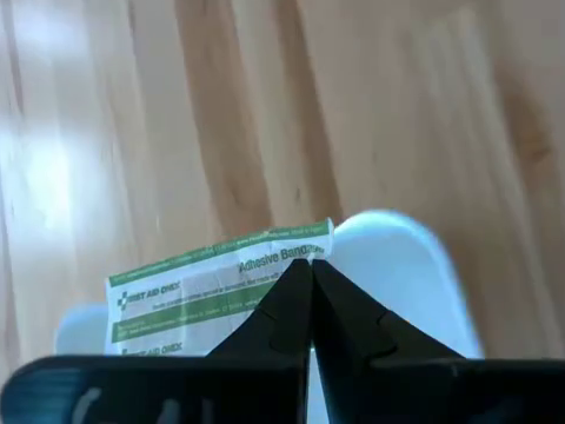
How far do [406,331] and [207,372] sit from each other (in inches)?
1.70

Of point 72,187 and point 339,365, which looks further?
point 72,187

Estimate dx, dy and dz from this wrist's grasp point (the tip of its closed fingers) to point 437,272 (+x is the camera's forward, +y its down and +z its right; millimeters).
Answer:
(83, 11, 69)

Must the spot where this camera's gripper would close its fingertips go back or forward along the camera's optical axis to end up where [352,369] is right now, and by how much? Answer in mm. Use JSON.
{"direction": "back", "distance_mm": 42}

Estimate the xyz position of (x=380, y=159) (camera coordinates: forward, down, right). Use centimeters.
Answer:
(21.0, -2.9, 5.4)

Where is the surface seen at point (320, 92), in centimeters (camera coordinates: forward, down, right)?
(22.6, -7.1, 2.3)

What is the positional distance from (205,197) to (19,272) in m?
0.21

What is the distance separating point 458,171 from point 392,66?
6.8 cm

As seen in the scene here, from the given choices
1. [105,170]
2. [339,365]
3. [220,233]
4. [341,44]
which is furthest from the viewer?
[105,170]

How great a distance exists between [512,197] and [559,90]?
0.05 metres

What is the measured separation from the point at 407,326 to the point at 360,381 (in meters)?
0.01

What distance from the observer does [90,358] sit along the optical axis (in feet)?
0.11

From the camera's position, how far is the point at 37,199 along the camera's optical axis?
0.33 metres

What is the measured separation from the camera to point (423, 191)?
7.89 inches

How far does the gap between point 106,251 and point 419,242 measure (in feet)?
0.75

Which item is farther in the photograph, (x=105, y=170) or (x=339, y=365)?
(x=105, y=170)

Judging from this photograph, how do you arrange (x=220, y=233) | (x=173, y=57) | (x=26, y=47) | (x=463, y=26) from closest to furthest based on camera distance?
1. (x=463, y=26)
2. (x=220, y=233)
3. (x=173, y=57)
4. (x=26, y=47)

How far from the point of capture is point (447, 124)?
0.646 ft

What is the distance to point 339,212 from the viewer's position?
0.22 m

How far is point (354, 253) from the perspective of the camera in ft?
0.67

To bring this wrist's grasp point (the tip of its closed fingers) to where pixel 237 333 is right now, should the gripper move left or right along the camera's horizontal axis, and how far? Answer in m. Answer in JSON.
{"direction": "left", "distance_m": 0.017}

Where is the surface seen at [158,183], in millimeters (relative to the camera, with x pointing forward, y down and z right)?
(275, -21, -90)

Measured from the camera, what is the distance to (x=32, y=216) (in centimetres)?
33.2

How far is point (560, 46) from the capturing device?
0.583 feet

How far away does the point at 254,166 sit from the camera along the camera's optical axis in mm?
243

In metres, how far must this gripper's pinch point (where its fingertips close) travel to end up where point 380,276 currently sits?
0.10

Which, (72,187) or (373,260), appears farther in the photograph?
(72,187)
